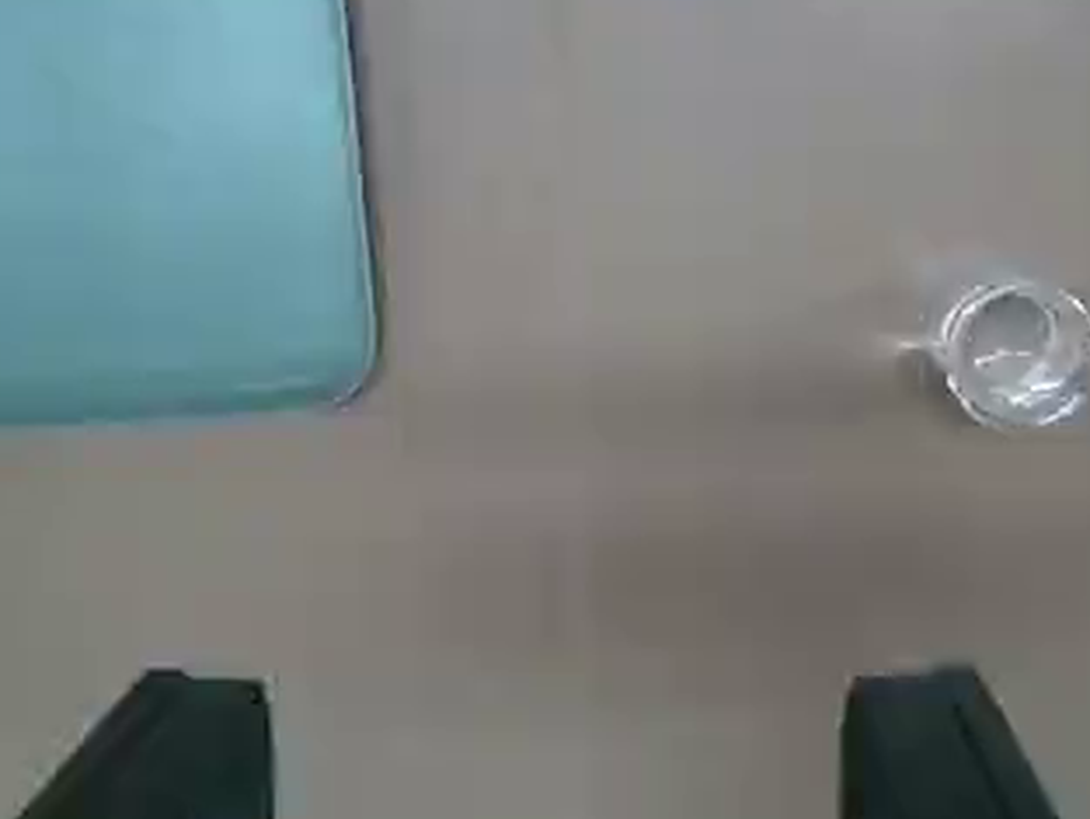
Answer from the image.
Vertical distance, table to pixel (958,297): 0.0 centimetres
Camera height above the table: 58.7 centimetres
